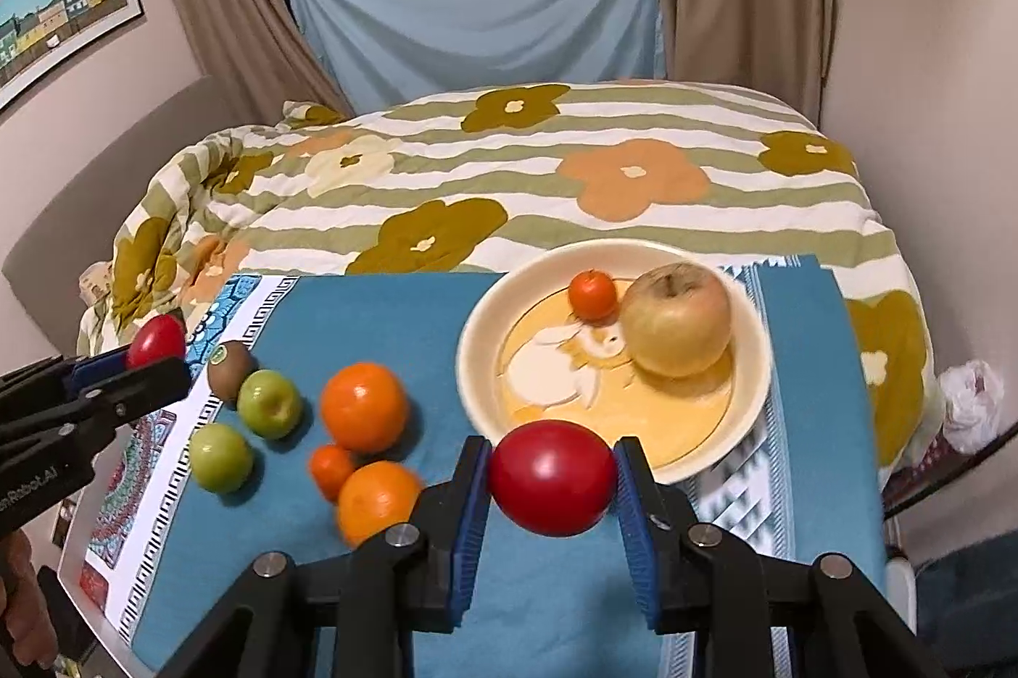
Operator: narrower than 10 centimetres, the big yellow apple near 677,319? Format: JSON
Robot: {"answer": true}
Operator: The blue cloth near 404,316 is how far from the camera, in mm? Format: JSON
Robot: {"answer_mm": 371}
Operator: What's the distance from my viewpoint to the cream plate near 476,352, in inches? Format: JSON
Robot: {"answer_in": 11.6}
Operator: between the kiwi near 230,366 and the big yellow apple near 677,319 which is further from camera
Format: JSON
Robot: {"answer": "kiwi"}
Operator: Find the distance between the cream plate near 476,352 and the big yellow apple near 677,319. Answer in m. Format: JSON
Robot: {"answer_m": 0.133}
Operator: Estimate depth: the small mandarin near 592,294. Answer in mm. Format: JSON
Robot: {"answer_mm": 310}
